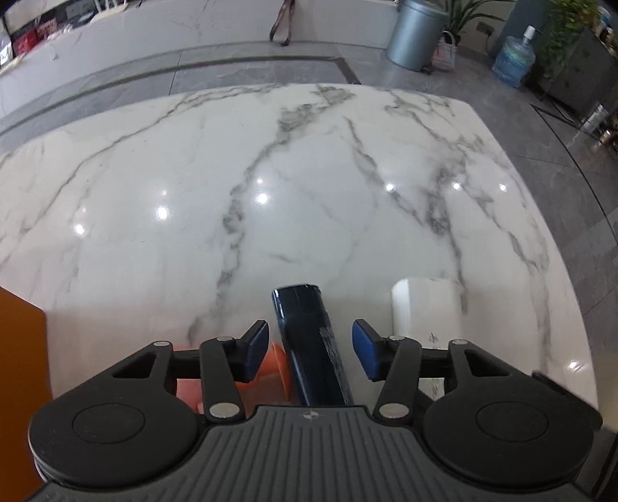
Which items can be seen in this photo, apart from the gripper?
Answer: table, dark stick-like object, white object, orange objects, bin, water bottle, plants
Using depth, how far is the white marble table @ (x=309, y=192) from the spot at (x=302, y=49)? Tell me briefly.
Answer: I'd say 121.1 centimeters.
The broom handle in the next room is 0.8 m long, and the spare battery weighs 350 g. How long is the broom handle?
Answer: 0.8 m
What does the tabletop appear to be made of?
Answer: marble or a marble-look material
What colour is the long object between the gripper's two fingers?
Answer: It is a very dark navy blue, almost black.
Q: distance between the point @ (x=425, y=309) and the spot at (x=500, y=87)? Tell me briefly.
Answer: approx 198.6 centimeters
